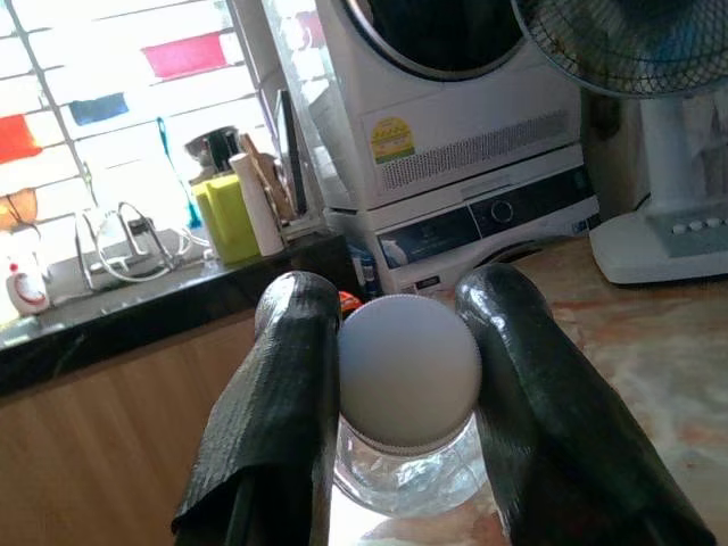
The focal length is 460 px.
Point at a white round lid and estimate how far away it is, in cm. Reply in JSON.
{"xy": [407, 352], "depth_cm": 8.3}
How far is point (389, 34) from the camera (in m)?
0.869
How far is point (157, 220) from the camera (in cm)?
138.6
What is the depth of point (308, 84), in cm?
109.8
